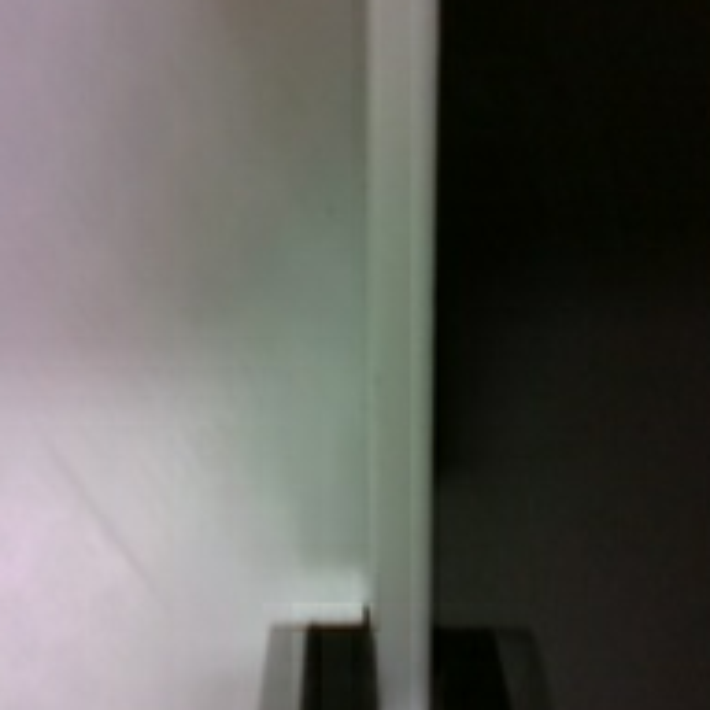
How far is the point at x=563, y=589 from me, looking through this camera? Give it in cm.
10.6 centimetres
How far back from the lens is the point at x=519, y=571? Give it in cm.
10.5 centimetres
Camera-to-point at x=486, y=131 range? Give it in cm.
9.3 centimetres
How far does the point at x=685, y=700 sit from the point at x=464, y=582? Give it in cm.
4.6 centimetres
